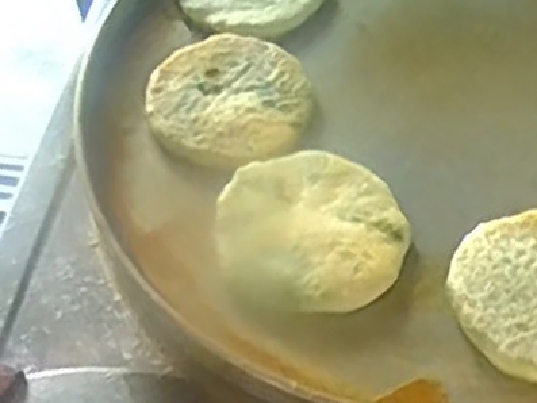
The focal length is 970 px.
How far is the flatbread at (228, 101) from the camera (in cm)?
69.5
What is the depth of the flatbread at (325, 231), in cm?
62.3
